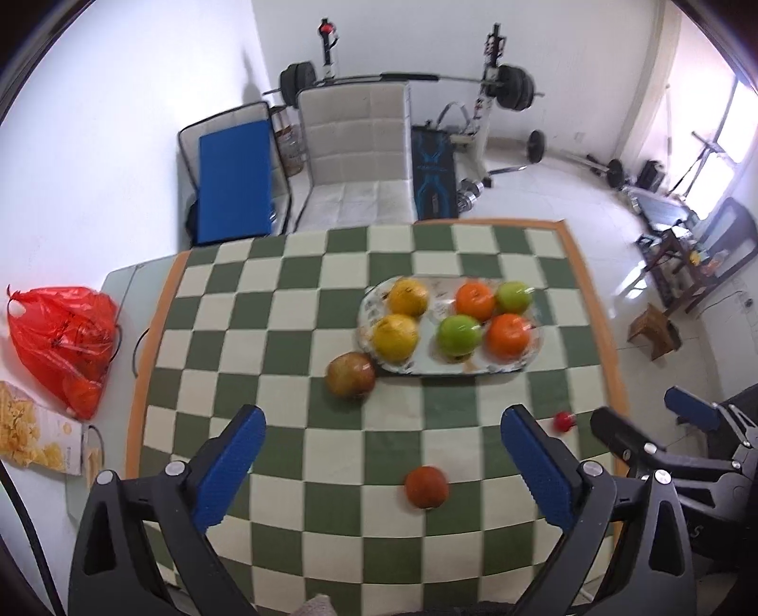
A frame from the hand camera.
Which direction should the white chair @ (354, 151) be pushed, toward the camera or away from the camera, so it ends up the same distance from the lens as the brownish-red apple @ (350, 375)? -> toward the camera
If the gripper traveled in a straight line from the camera to each object, which trip would be shorter, the dark orange-red fruit @ (426, 486) or the white chair @ (354, 151)? -> the dark orange-red fruit
If you spun the picture half a turn, which of the brownish-red apple @ (350, 375) or the white chair @ (354, 151) would sit lower in the frame? -> the white chair
